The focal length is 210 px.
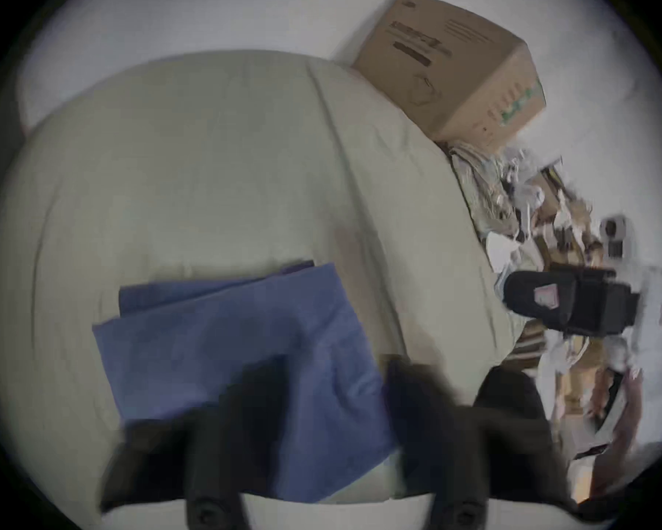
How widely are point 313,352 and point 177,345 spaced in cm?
11.4

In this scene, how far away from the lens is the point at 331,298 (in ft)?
0.653

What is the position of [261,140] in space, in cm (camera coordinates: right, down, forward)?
(-10.3, -18.5, 26.3)

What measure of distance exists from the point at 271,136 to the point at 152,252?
23.4 cm

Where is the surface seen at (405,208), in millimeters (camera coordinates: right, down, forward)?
(121, -91, 316)

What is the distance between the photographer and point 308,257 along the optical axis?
8.60 inches

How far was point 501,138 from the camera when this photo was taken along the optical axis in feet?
1.957

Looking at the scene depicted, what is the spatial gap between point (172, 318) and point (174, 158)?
0.210 metres

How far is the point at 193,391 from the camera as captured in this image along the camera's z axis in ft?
0.384

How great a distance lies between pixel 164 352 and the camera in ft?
0.393

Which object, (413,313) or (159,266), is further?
(413,313)

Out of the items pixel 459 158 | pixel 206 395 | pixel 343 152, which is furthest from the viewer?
pixel 459 158

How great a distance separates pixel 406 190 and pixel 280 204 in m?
0.227

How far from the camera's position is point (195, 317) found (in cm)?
14.1

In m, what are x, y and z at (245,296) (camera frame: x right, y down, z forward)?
(-0.074, 0.027, 0.169)

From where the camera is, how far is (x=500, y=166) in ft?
1.662

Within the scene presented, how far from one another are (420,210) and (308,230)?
214 millimetres

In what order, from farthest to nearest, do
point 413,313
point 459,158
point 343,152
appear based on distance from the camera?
point 459,158 > point 343,152 > point 413,313

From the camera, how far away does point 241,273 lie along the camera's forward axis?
0.186 meters

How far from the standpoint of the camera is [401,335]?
0.728ft

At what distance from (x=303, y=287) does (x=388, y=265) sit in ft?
0.385

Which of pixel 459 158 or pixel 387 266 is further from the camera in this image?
pixel 459 158
